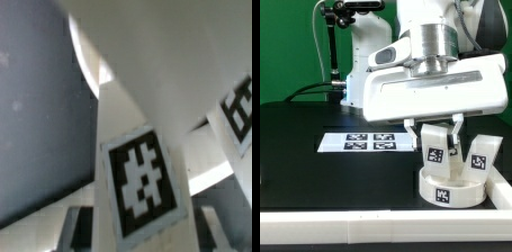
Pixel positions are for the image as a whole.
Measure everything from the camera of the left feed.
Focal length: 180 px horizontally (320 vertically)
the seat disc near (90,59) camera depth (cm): 10.2
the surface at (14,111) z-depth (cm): 14.4
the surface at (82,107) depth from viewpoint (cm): 15.4
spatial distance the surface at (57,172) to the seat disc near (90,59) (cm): 10.9
